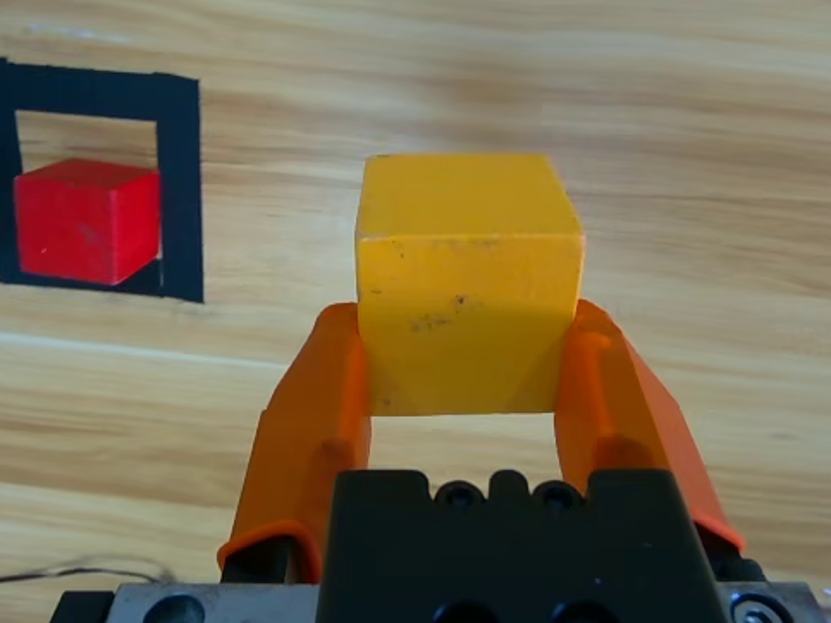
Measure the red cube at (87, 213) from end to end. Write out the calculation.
Physical span ≈ 5.3 cm
Edges: (87, 160), (87, 283)
Apparent span = 283 - 160 = 123 px
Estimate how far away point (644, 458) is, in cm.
9.7
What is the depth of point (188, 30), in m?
0.273
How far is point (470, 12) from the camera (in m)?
0.264
